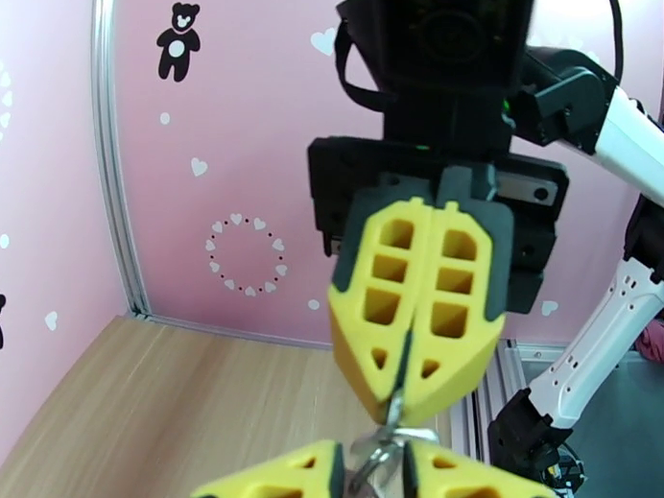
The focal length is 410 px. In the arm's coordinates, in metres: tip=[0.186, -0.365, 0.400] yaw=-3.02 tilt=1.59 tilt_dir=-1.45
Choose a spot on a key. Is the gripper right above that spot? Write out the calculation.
Key: at (397, 405)
Where the gripper would land: below the picture
Error right in the picture ~ 0.004 m
Error up in the picture ~ 0.013 m
Picture right, in the arm's axes = (cos(yaw), sin(yaw)) = (cos(-3.02), sin(-3.02)) = (-0.993, -0.121)
Picture up, in the arm's axes = (-sin(yaw), cos(yaw)) = (0.121, -0.993)
Move = error right * picture right + error up * picture up = 0.004 * (-0.993, -0.121) + 0.013 * (0.121, -0.993) = (-0.002, -0.013) m
New position = tip + move = (0.186, -0.365) + (-0.002, -0.013) = (0.184, -0.378) m
Distance to move = sqrt((-0.002)**2 + (-0.013)**2) = 0.013 m
Lined up (within 0.02 m)? 0.013 < 0.02, so yes
